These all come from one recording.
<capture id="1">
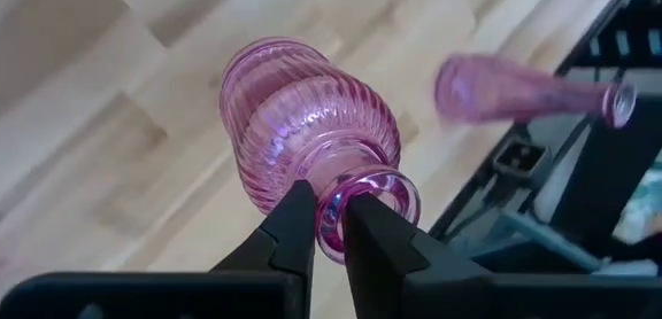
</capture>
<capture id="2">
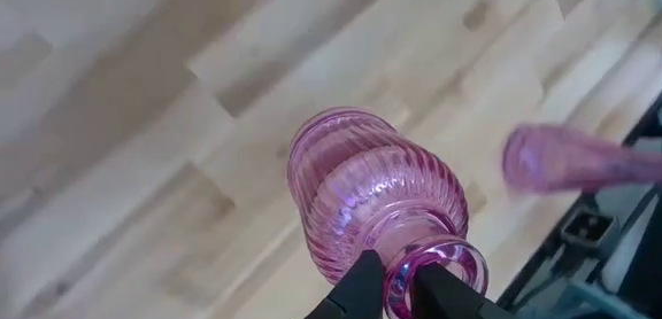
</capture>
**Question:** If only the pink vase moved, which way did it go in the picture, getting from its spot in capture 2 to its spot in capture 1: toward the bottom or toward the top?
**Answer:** toward the top

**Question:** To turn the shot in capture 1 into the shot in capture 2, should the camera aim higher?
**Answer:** yes

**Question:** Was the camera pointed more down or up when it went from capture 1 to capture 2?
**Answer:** up

